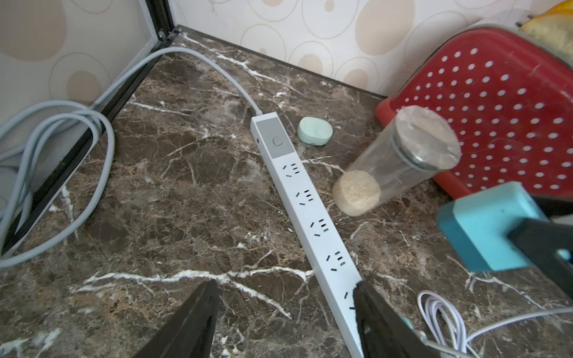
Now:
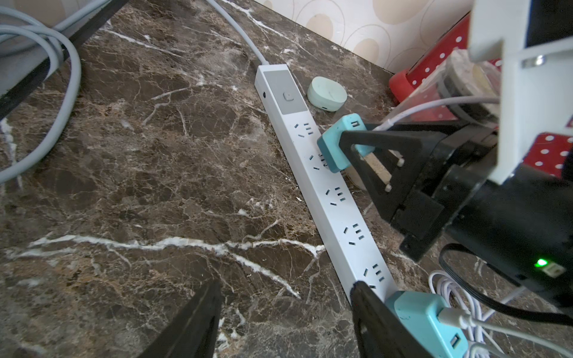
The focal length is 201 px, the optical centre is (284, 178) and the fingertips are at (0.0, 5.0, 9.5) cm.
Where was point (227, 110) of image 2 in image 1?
[227, 157]
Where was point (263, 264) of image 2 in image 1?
[259, 290]
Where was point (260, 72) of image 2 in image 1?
[253, 122]
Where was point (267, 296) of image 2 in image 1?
[262, 317]
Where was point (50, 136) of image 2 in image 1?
[95, 196]
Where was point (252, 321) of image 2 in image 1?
[250, 339]
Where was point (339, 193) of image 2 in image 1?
[323, 224]
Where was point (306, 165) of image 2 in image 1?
[292, 201]
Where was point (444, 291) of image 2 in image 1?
[431, 310]
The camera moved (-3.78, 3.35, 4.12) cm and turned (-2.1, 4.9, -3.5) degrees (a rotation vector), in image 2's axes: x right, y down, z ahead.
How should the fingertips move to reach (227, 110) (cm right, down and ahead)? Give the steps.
Same point in image 1: (227, 157)
Lens distortion: small, but non-square pixels can throw off triangulation
Depth ≈ 25.8 cm
Right of the camera ≈ -7.3 cm
Down from the camera ≈ -8.2 cm
Offset = (right, down, depth) - fingertips = (-7.3, -8.2, 25.8) - (0.0, 5.0, 9.5) = (-7.3, -13.2, 16.3) cm
Is that point where the fingertips would close? no
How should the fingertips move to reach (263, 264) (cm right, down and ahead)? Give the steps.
Same point in image 1: (259, 290)
Lens distortion: small
Corrected for the turn = (259, 290) rotated by (2.1, -4.9, 3.5) degrees = (235, 280)
Disparity in x = 235 - 263 = -28 px
Pixels from centre = 235 - 284 = -49 px
Depth = (focal length * move right - pixels from centre * move ahead) / disparity = (201 * (-3.78) - (-49) * 4.12) / (-28) = (-759.78 - (-201.88)) / (-28) = -557.9 / (-28) = 19.9 cm
Right of the camera ≈ -2.0 cm
Down from the camera ≈ 8.0 cm
Offset = (right, down, depth) - fingertips = (-2.0, 8.0, 19.9) - (0.0, 5.0, 9.5) = (-2.0, 3.0, 10.4) cm
Is that point where the fingertips would close? no
